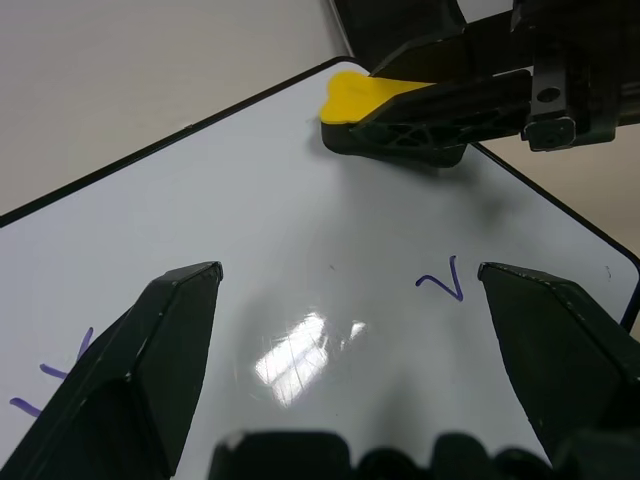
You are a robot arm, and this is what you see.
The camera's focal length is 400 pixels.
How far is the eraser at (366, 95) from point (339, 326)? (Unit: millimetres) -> 101 mm
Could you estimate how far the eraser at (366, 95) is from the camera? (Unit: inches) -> 6.8 in
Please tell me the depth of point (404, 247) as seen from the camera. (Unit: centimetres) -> 17.3 cm
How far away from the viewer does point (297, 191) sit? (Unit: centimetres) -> 17.8 cm
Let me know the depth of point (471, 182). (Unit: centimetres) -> 20.0 cm
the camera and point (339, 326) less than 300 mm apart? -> yes
